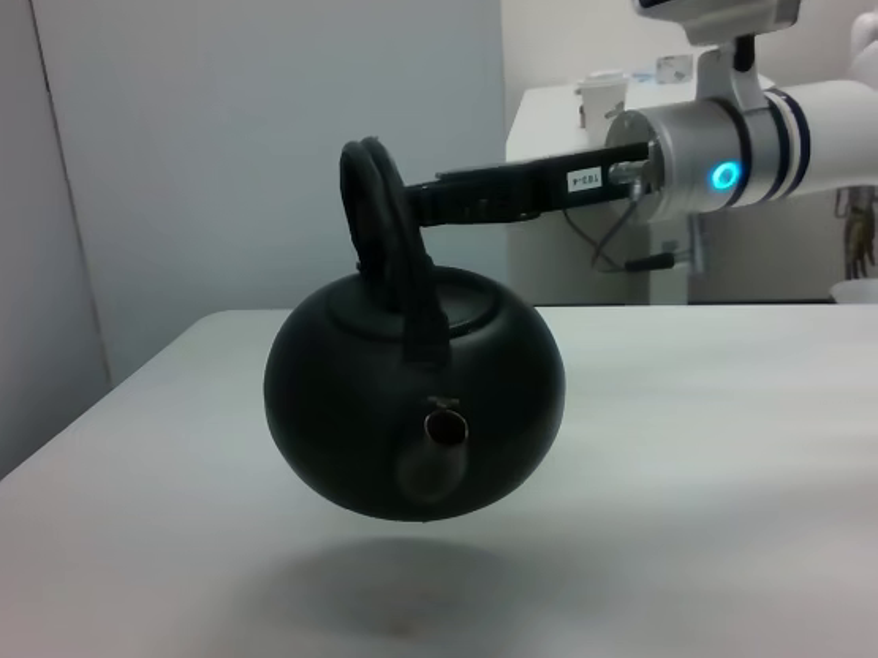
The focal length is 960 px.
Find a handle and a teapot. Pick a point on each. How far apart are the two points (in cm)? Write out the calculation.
Handle: pixel (391, 215), depth ~ 35.7 cm
Teapot: pixel (415, 380), depth ~ 36.0 cm
Offset in the image plane ~ 6.2 cm
Depth offset = 36.0 - 35.7 = 0.3 cm
Straight-line distance = sqrt(offset in the image plane**2 + depth offset**2) = sqrt(6.2**2 + 0.3**2) = 6.2 cm
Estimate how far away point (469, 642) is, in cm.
41.0
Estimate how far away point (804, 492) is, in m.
0.494
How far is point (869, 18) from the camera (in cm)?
204.0
